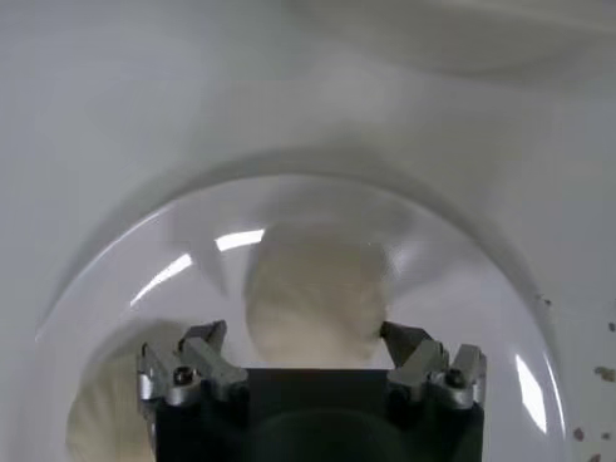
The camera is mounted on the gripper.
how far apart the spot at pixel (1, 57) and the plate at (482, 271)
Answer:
32.3 cm
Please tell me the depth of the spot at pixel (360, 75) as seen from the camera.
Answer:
26.1 cm
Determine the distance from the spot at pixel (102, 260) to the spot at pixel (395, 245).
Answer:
16.8 cm
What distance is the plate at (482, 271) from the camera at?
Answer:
24.5 cm
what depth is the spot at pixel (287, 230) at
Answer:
24.1 cm
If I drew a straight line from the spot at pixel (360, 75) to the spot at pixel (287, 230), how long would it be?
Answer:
10.9 cm
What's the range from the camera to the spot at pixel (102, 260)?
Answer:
22.6 cm
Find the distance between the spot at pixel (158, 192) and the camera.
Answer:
25.2 cm
